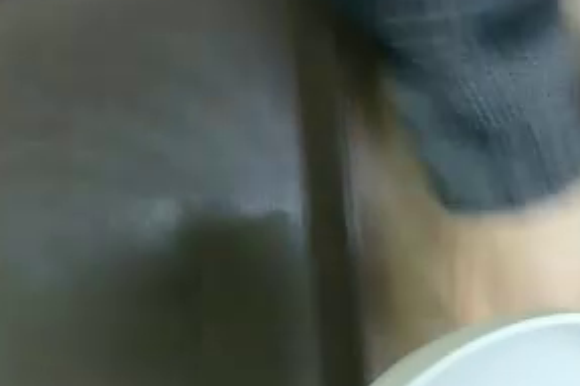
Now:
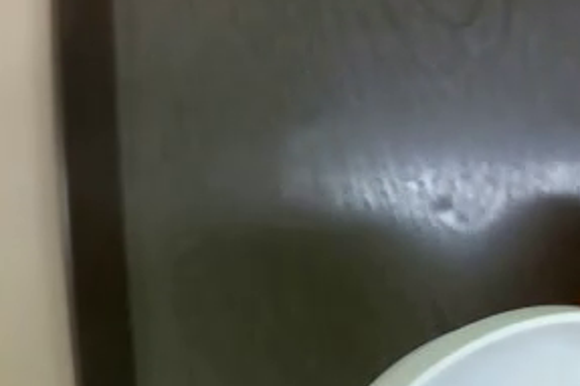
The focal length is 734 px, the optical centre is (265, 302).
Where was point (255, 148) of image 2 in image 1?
out of view
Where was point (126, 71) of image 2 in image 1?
out of view
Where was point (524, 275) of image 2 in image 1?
out of view
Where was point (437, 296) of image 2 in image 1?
out of view
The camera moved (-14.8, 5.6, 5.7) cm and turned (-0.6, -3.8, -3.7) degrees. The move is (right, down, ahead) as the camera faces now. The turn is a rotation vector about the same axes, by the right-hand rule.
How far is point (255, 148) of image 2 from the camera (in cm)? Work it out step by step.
Match in image 1: out of view, so can't triangulate
Depth ≈ 27.6 cm
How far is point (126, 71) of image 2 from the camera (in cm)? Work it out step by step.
Match in image 1: out of view, so can't triangulate
Depth ≈ 27.0 cm
